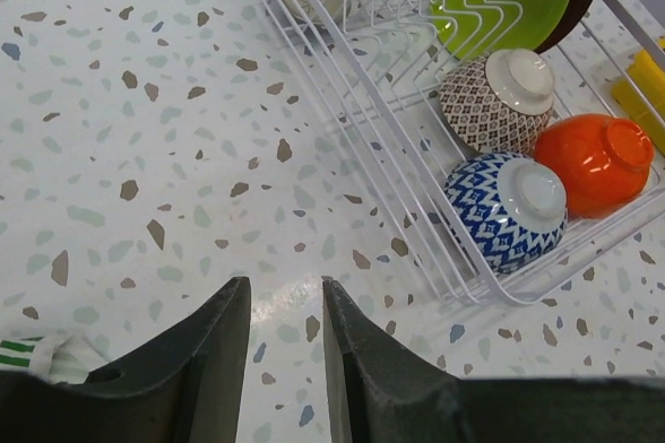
Determine whether the dish rack seen at (374, 60) must be displaced right or left in the image frame to align with the gripper.
a. right
b. left
=> b.
Is the orange bowl seen at (601, 155) out of reach for the gripper fingertips if they can only go 20 cm in a straight line?
a. Yes
b. No
=> a.
Moving the orange bowl seen at (601, 155) toward the dish rack seen at (374, 60): up or down, as seen in the picture?
a. down
b. up
=> b.
